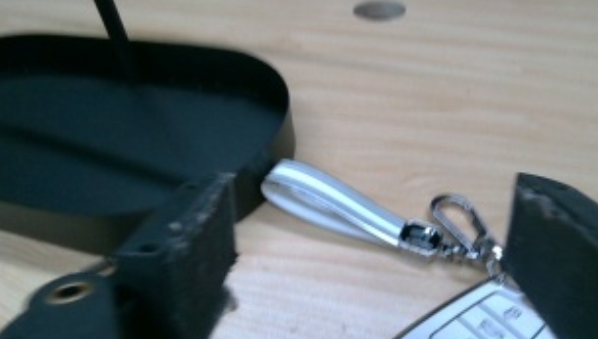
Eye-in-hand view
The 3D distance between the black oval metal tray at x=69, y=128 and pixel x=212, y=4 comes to 21 cm.
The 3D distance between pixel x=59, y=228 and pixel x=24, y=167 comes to 9 cm.
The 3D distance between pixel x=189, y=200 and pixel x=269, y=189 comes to 12 cm.
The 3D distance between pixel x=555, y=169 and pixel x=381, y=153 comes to 9 cm.
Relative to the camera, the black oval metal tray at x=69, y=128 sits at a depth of 29 cm.
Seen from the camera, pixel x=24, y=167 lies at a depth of 27 cm.
